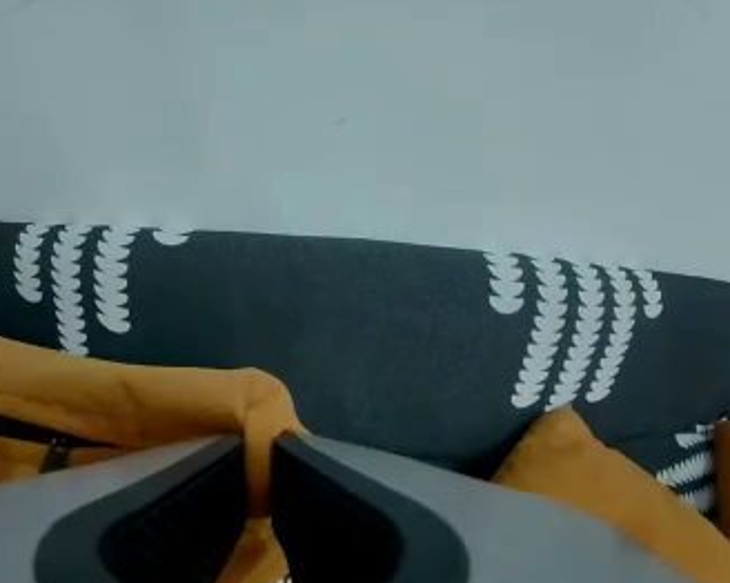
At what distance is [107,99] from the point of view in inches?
9.93

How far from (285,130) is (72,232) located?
28.5 centimetres

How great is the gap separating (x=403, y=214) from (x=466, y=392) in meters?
0.225

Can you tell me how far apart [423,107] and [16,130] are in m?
0.479

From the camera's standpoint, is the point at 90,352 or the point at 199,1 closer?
the point at 199,1

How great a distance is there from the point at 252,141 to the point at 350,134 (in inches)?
3.96

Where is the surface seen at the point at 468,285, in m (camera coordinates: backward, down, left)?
(-0.382, -0.006, -0.115)

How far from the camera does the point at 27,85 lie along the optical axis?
0.708ft

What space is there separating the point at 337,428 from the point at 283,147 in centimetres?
33.0

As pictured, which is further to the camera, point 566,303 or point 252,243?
point 566,303

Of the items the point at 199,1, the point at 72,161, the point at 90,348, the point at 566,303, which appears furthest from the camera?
the point at 566,303

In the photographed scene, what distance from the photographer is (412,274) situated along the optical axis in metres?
0.373

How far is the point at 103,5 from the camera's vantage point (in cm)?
19.9

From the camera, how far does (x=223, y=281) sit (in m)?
0.330

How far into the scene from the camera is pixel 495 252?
16.21 inches

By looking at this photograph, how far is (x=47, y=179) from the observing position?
0.912 feet

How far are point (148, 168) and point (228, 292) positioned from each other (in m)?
0.169

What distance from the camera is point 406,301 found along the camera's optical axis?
37.0 centimetres

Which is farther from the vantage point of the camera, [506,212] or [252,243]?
[506,212]

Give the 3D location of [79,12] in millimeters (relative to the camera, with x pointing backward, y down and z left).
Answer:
(-194, -292, 271)

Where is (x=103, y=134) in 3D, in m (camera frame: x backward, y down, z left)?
(-0.271, -0.175, 0.277)

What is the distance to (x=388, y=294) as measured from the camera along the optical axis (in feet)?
1.201

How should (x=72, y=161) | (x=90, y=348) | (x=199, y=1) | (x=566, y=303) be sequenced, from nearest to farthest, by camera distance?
(x=199, y=1), (x=72, y=161), (x=90, y=348), (x=566, y=303)
